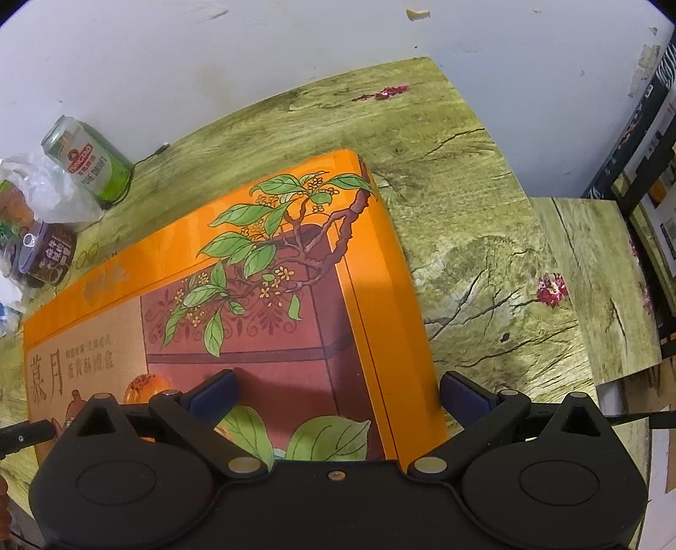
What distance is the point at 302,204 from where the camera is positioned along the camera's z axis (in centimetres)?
14.2

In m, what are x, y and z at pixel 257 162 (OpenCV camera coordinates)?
(-0.088, -0.144, 0.308)

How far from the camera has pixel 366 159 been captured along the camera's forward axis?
27.0cm

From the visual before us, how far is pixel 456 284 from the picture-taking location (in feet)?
0.69

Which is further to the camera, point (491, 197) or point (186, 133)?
point (186, 133)

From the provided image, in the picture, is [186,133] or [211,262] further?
[186,133]

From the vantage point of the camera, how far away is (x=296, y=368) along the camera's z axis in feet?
0.41

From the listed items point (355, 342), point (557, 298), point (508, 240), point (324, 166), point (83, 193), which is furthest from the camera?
point (83, 193)

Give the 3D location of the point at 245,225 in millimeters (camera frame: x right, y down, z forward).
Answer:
(-46, -35, 147)

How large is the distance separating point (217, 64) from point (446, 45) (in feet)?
0.95

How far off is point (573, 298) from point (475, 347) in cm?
42.0

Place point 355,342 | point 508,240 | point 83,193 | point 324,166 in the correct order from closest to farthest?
point 355,342 < point 324,166 < point 508,240 < point 83,193

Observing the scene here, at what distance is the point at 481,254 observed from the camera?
0.21 meters

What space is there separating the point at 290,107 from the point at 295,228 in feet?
0.92

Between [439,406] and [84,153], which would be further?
[84,153]

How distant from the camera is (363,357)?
0.12 m

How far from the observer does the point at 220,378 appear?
0.372 ft

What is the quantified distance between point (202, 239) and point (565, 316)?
23.7 cm

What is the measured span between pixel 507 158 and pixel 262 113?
0.45 metres

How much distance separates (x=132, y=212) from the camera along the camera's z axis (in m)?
0.35

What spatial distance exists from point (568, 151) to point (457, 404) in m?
0.66

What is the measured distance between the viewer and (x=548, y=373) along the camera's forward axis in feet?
0.57

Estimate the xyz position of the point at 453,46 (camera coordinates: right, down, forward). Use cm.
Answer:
(14.9, -32.7, 29.6)
